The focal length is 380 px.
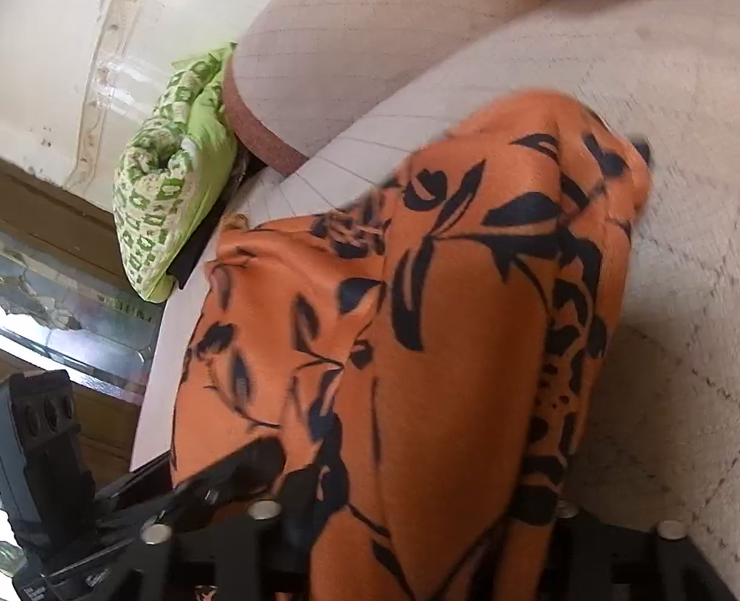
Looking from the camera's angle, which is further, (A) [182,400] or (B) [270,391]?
(A) [182,400]

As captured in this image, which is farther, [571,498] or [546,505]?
[571,498]

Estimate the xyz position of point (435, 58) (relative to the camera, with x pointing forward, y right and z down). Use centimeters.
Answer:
(35.1, 6.4, -27.0)

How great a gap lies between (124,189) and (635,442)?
0.653 meters

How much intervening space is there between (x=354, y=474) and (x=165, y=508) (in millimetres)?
90

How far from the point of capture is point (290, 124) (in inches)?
18.91

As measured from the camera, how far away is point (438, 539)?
57 millimetres

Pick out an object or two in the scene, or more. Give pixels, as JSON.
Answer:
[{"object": "wooden glazed cabinet", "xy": [21, 286]}]

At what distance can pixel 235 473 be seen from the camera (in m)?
0.122

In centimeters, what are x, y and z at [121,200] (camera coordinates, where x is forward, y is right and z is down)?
(51.9, -41.8, -17.7)

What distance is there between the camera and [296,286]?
0.539 ft

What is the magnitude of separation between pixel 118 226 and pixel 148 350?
658 mm

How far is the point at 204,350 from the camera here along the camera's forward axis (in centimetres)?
18.2

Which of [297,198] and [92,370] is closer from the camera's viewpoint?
[297,198]

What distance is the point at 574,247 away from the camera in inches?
3.13

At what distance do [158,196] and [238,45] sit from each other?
26.5 centimetres

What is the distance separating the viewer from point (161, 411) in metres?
0.555

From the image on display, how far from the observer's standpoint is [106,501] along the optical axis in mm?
103
